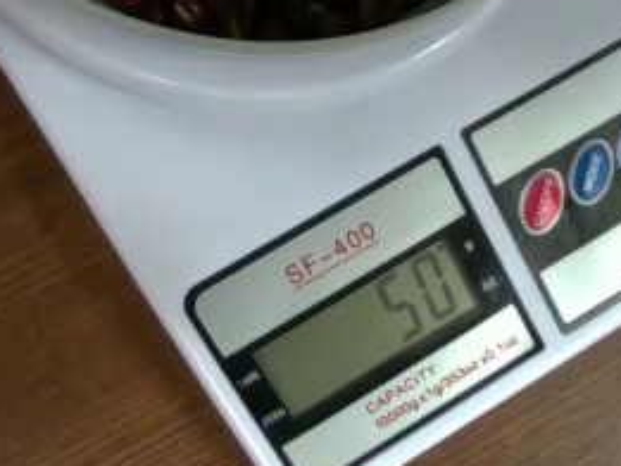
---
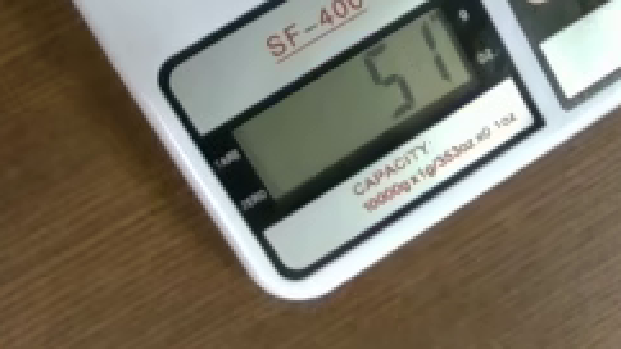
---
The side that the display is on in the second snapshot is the right.
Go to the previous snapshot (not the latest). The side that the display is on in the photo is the right.
